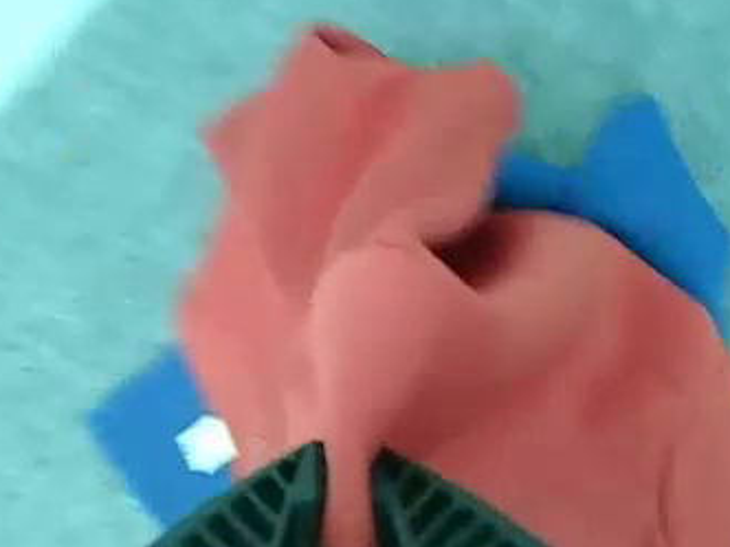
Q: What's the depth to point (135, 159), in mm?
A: Approx. 354 millimetres.
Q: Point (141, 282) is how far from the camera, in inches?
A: Approx. 13.6 inches.
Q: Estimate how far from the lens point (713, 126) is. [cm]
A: Approx. 31.0 centimetres.
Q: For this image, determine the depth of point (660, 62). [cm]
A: Approx. 31.7 centimetres.
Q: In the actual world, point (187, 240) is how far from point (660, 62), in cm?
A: Approx. 16.7 centimetres.
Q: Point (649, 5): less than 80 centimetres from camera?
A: Yep.
